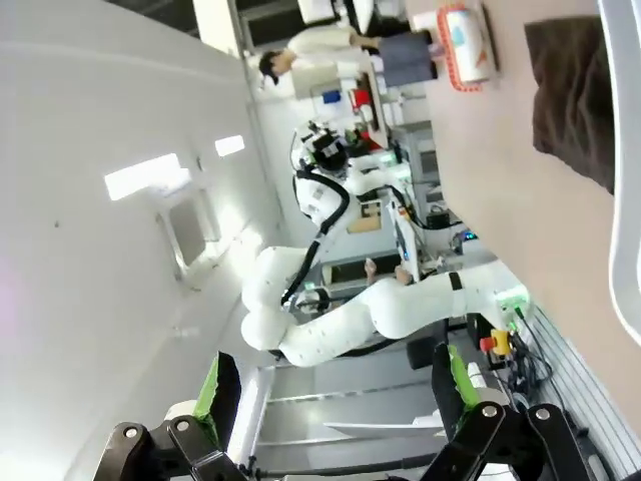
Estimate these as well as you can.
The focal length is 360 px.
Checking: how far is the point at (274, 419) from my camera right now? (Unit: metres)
3.323 metres
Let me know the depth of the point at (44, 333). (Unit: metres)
1.412 metres
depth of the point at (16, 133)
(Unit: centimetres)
133.3 centimetres
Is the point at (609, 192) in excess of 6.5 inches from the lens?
Yes
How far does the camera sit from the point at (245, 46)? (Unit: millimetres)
5723 millimetres
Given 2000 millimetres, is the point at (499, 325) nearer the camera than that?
Yes
